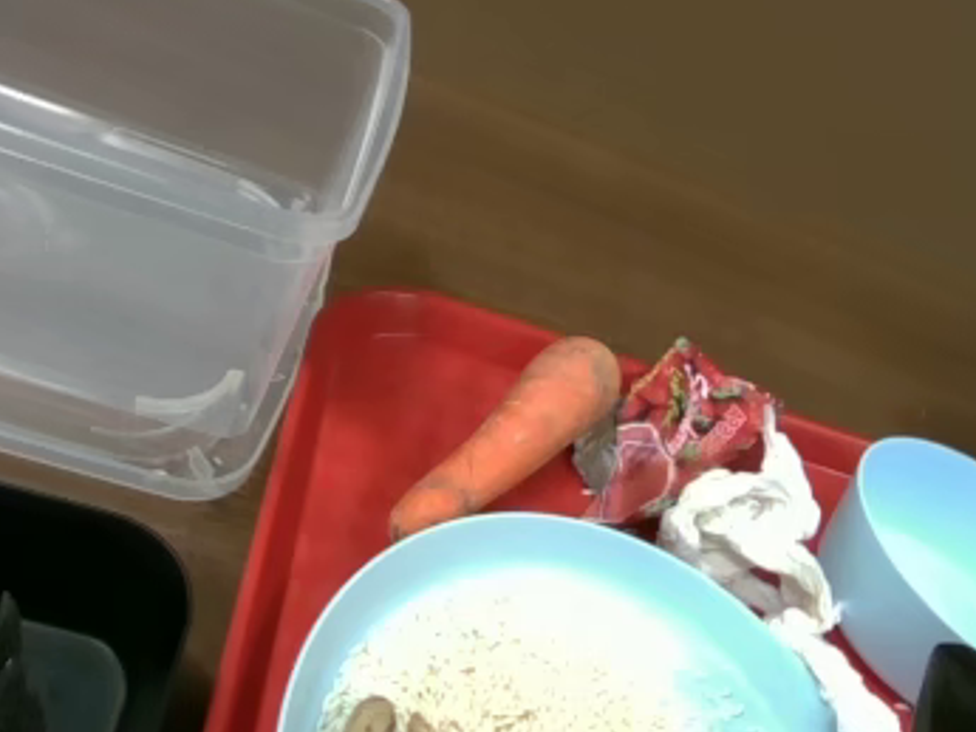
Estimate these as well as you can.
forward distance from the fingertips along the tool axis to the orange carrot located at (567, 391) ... 237 mm.
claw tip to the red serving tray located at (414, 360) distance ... 284 mm.
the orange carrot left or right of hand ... Right.
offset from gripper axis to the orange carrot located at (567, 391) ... Right by 34 mm / down by 89 mm.
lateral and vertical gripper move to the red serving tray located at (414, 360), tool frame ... Left by 26 mm / down by 91 mm.
